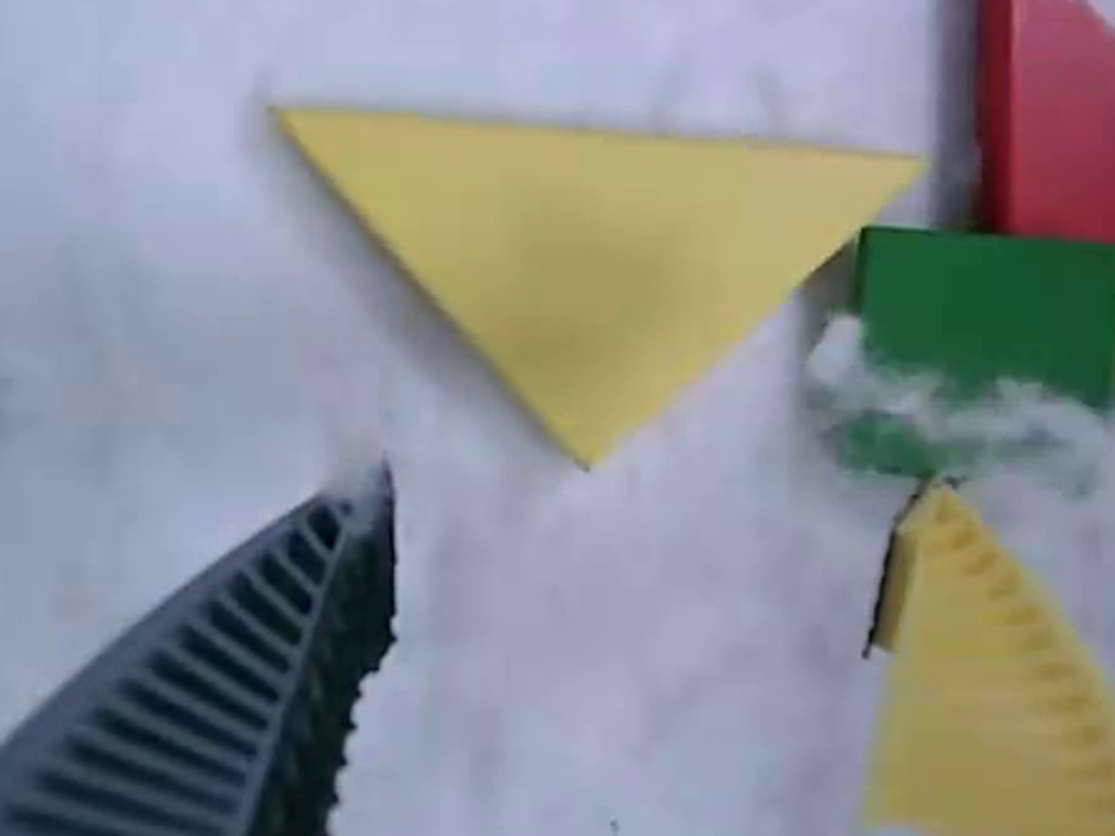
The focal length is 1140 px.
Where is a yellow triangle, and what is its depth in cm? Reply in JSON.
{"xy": [601, 264], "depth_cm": 14.6}
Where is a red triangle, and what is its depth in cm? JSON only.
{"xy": [1098, 154], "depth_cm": 15.3}
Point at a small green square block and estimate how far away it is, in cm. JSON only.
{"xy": [975, 310], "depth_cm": 14.7}
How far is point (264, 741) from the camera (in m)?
0.092
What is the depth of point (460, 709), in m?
0.157
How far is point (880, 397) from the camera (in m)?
0.151
